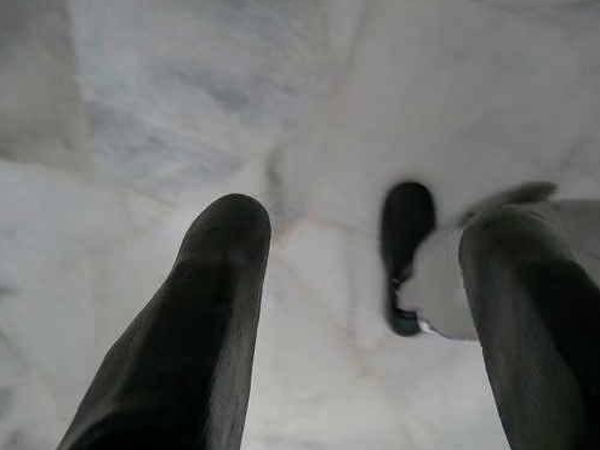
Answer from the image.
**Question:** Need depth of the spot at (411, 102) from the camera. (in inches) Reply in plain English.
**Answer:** From the lens, the spot at (411, 102) is about 23.4 inches away.

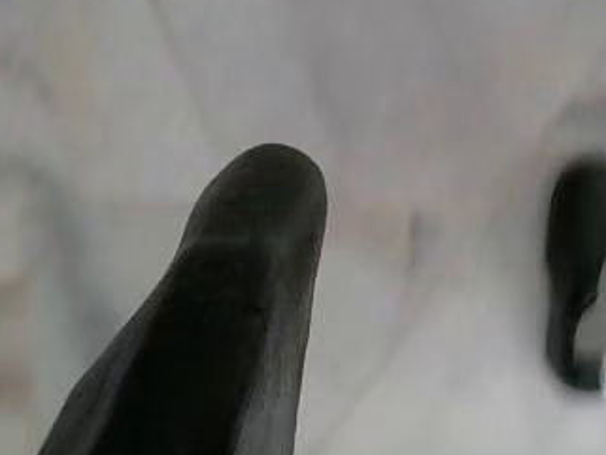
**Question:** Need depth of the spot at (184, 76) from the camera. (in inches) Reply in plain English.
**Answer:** From the lens, the spot at (184, 76) is about 25.8 inches away.

